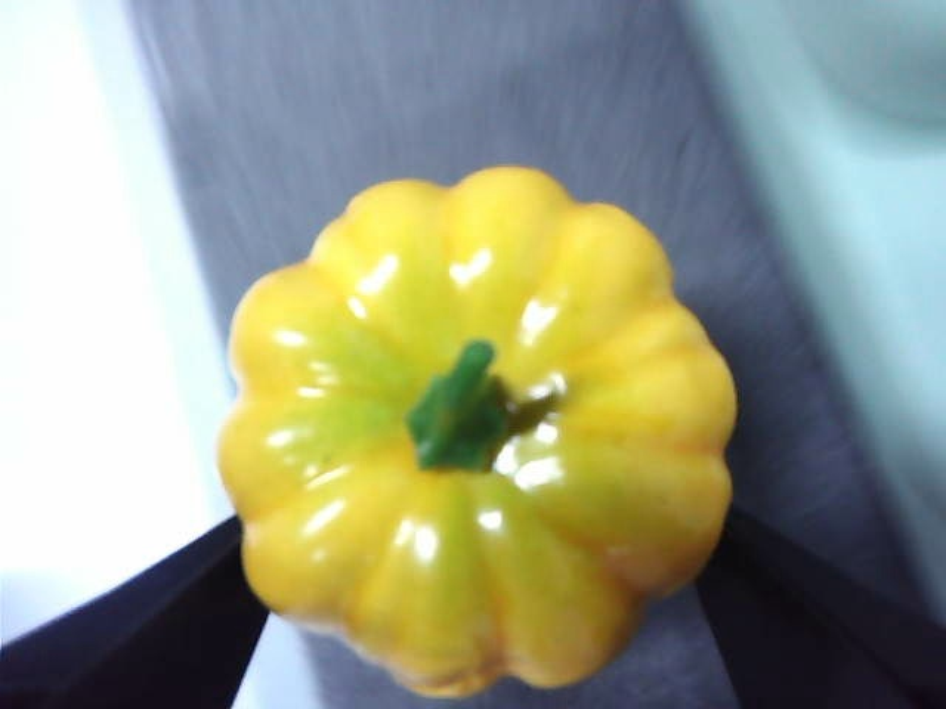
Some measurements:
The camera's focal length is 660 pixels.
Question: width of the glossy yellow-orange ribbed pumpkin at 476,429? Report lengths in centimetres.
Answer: 7.6 cm.

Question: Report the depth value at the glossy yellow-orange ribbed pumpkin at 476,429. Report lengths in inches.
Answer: 3.6 in.

